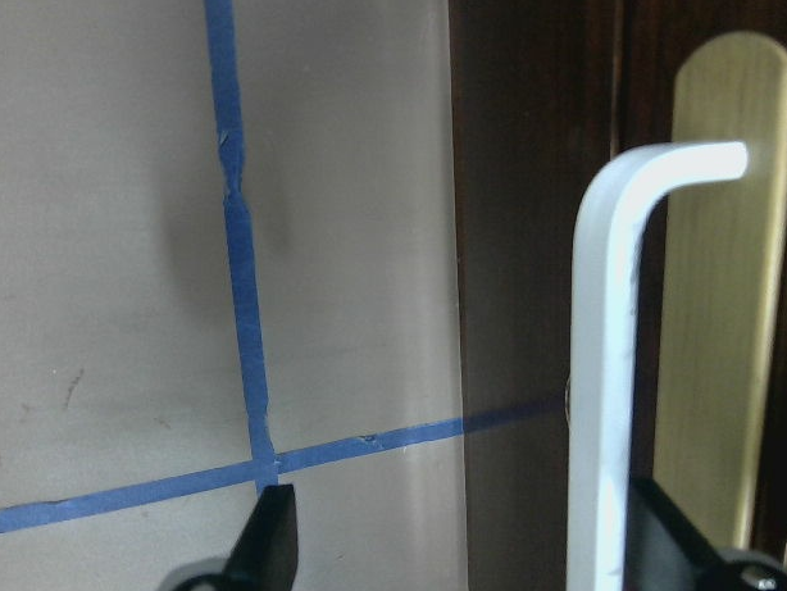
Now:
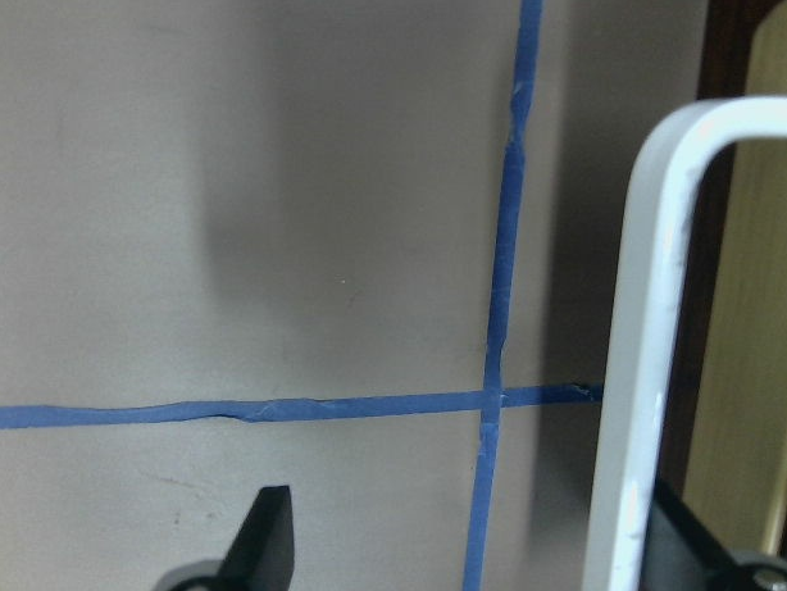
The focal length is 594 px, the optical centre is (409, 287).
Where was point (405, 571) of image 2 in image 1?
out of view
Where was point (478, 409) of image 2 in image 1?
[251, 480]
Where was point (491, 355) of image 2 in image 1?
[254, 422]
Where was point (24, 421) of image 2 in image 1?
out of view
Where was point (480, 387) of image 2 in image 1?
[248, 457]
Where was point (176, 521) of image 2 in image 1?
out of view
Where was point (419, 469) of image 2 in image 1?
[194, 554]
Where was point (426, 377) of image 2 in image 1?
[180, 457]
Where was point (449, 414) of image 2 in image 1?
[217, 491]
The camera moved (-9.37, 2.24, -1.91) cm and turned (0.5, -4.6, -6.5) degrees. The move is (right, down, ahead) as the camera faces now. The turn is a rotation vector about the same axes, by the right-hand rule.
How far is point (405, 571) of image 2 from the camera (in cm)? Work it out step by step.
In image 1: out of view, so can't triangulate
Depth by eye ≈ 30.9 cm
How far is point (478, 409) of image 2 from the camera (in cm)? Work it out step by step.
In image 1: (251, 480)
Lens distortion: small
With the camera's turn undone = (251, 480) rotated by (-0.5, 4.6, 6.5) degrees = (280, 466)
Disparity in x = 280 − 478 = -198 px
Pixels from centre = 280 − 409 = -129 px
Depth = (focal length × move right − pixels from centre × move ahead) / disparity = (594 × (-9.37) − (-129) × (-1.91)) / (-198) = (-5565.78 − 246.39) / (-198) = -5812.17 / (-198) = 29.4 cm
